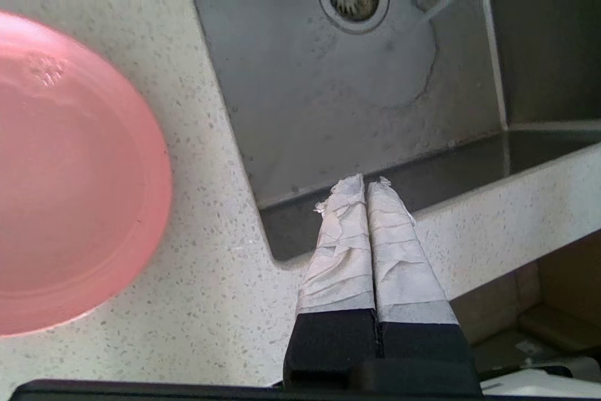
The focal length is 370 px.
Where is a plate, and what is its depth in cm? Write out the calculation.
Location: (53, 177)
Edge pixels: (71, 38), (71, 320)
Span in pixels = 320 - 38 = 282 px
Physical span ~ 17.9 cm
Depth = focal length * physical span / span in pixels = 370 * 17.9 / 282 = 23.5 cm
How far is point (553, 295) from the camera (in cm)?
138.9
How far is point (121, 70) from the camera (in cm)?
25.8
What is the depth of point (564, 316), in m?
1.360
